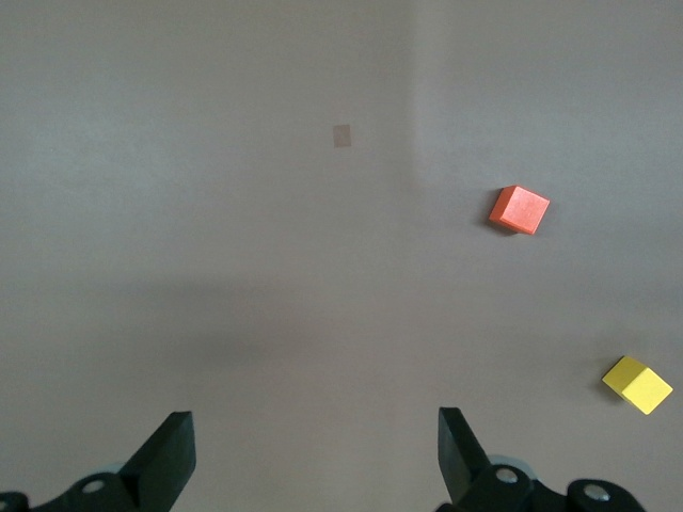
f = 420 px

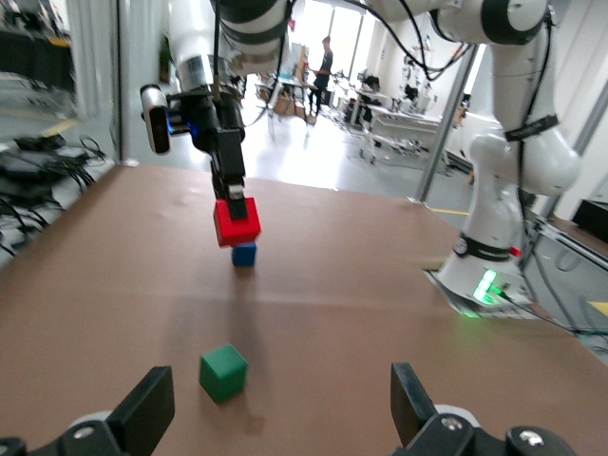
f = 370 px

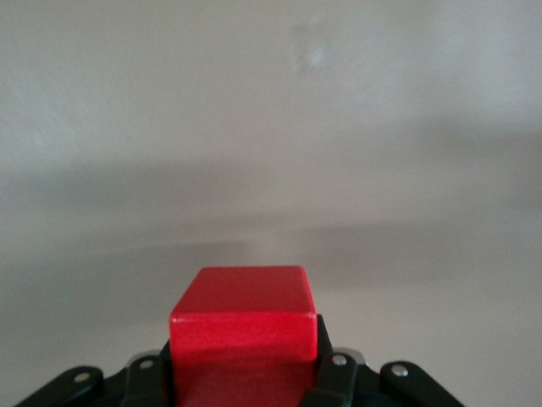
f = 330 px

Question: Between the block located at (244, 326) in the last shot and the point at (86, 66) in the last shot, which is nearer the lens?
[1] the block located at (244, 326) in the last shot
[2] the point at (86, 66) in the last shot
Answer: 1

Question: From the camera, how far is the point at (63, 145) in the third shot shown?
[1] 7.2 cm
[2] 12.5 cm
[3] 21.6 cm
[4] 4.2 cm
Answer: 3

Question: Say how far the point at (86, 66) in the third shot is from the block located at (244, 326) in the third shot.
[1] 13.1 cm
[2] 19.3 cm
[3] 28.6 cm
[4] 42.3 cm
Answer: 2

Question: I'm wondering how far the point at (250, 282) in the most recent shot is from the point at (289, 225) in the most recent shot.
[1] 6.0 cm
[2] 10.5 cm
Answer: 2

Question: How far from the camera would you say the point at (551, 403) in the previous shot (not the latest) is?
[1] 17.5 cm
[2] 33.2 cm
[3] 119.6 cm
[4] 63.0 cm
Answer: 4

